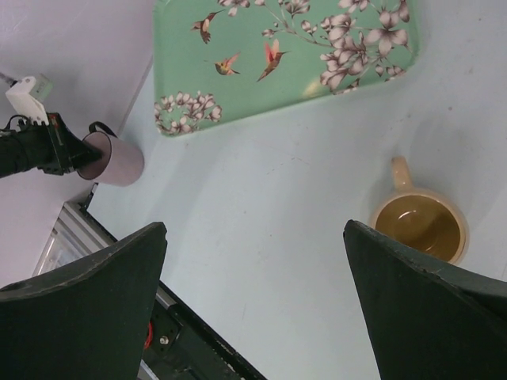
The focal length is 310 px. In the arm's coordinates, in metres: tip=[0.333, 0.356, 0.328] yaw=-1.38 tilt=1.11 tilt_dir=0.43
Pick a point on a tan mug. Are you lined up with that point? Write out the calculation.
Tan mug: at (417, 218)
Where the gripper would land if lowered straight down: (359, 237)
Error right in the image ≈ 0.073 m
Error up in the image ≈ 0.021 m
Image right, in the arm's axes = (cos(yaw), sin(yaw)) = (cos(-1.38), sin(-1.38)) = (0.190, -0.982)
Image up, in the arm's axes = (-sin(yaw), cos(yaw)) = (0.982, 0.190)
Move = error right × image right + error up × image up = 0.073 × (0.190, -0.982) + 0.021 × (0.982, 0.190) = (0.034, -0.068) m
Goal = tip + move = (0.333, 0.356) + (0.034, -0.068) = (0.367, 0.288) m
Distance to move = √(0.034² + (-0.068)²) = 0.076 m
Lined up (within 0.02 m)? 0.076 ≥ 0.02, so no
